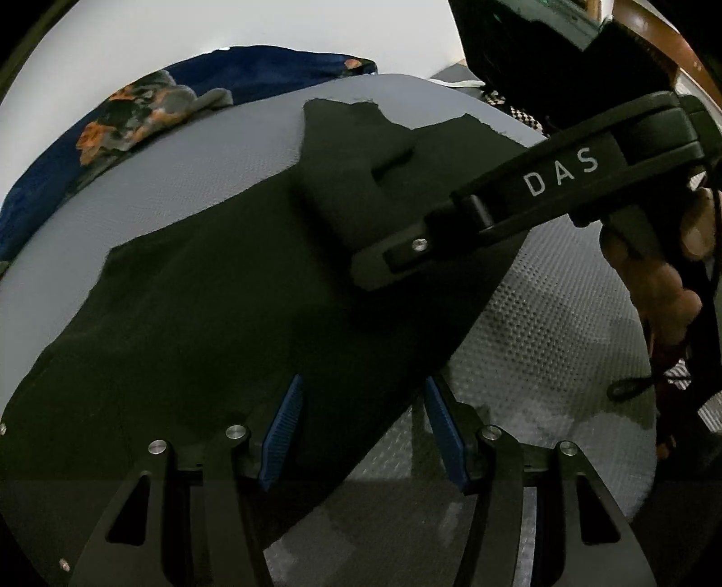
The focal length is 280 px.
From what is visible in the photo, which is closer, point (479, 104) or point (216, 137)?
point (216, 137)

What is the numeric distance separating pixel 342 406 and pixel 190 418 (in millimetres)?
82

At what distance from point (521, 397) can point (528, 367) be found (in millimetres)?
21

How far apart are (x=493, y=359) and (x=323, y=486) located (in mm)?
122

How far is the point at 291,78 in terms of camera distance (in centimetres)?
38.5

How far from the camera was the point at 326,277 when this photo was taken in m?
0.164

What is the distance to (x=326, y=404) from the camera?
12.9cm

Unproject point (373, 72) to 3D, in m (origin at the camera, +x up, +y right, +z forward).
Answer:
(0.575, 0.030, 0.513)

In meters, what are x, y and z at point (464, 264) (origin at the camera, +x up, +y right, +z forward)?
(0.027, 0.070, 0.180)

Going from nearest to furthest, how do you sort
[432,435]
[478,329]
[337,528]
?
1. [337,528]
2. [432,435]
3. [478,329]

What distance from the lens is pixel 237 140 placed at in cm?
29.0

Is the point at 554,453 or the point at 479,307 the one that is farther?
the point at 479,307

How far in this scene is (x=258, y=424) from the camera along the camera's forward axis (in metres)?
0.083

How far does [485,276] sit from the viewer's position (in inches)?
7.13

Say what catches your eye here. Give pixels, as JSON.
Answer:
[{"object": "grey mesh-covered bed", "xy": [190, 190]}, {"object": "blue floral blanket", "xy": [149, 104]}]

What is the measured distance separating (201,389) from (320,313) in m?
0.078

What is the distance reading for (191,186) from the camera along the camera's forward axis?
23.7 cm

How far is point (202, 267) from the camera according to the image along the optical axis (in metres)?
0.159
